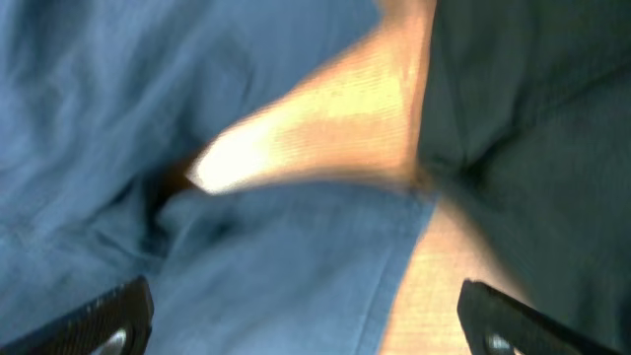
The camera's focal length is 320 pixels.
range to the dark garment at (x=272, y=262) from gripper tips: 12 cm
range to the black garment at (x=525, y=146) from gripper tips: 13 cm
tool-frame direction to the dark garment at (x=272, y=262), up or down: down
